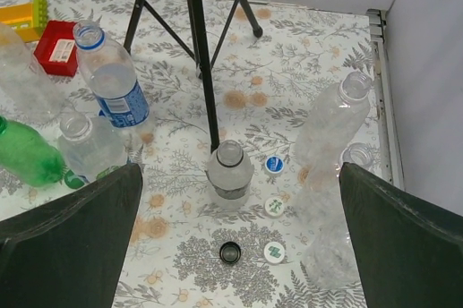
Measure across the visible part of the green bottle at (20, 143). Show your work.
Physical span ≈ 5.6 cm
Edge pixels: (4, 166), (31, 128)
Span in pixels = √((31 − 4)² + (166 − 128)²) = 47 px
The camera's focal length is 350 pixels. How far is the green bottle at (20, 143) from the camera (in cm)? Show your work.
Distance from the camera = focal length × physical span / span in pixels = 350 × 5.6 / 47 = 41.7 cm
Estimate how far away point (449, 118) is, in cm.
47.4
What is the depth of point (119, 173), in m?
0.13
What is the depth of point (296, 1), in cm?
71.8
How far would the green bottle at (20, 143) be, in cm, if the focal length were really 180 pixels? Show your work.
Distance from the camera = focal length × physical span / span in pixels = 180 × 5.6 / 47 = 21.4 cm
